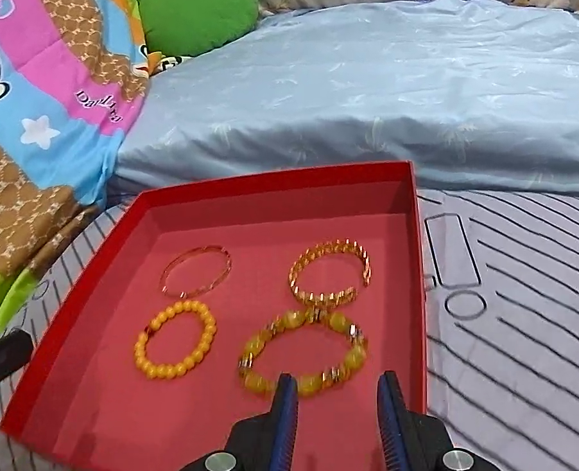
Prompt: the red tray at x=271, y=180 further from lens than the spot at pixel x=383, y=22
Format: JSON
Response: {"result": false}

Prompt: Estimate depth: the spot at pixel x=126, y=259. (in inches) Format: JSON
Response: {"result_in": 12.8}

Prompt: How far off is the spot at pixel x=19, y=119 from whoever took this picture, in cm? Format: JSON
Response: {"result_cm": 45.8}

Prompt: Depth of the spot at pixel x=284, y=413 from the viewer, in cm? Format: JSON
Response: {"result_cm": 9.4}

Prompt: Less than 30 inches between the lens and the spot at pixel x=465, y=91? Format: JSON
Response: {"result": true}

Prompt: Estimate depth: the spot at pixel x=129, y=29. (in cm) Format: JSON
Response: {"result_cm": 75.7}

